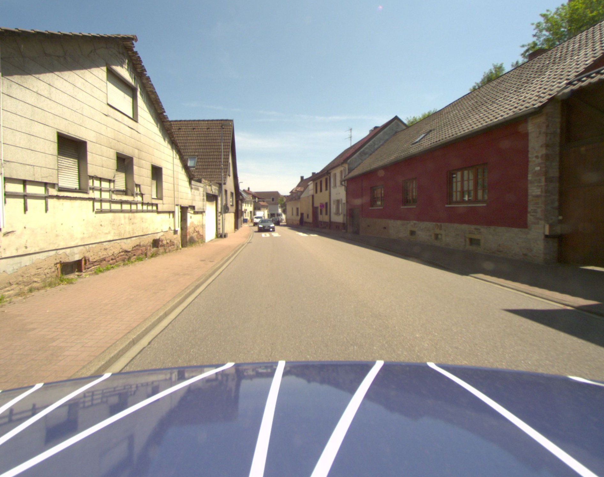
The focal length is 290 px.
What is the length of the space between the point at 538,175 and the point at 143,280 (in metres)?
11.3

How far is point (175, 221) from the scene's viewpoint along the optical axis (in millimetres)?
11896

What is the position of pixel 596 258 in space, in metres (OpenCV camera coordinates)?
(7.31, 0.46, 7.88)

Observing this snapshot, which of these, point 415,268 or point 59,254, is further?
point 415,268

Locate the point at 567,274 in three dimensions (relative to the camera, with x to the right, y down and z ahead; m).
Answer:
(6.88, 0.90, 8.22)

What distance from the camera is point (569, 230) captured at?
27.8ft

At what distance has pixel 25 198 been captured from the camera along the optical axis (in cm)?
497

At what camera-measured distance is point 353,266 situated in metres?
9.56

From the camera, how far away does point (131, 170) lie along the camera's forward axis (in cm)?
842

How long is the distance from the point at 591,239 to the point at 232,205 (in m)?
22.6

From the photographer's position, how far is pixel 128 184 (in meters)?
8.46

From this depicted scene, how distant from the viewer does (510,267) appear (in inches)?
357

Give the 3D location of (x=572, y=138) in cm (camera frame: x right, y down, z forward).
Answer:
(734, -278, 831)

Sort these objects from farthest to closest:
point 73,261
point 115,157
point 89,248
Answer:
point 115,157 > point 89,248 > point 73,261

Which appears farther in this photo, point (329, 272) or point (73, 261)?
point (329, 272)

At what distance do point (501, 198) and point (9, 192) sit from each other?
12947 mm

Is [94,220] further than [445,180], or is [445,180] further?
[445,180]

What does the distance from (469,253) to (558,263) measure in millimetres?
2944

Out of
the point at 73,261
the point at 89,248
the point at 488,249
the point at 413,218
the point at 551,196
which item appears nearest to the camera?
the point at 73,261

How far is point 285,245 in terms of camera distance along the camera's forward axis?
1652cm

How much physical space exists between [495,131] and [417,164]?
16.4 feet

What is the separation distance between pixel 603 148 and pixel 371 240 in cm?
1148

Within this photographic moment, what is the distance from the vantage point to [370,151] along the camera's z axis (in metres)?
25.6
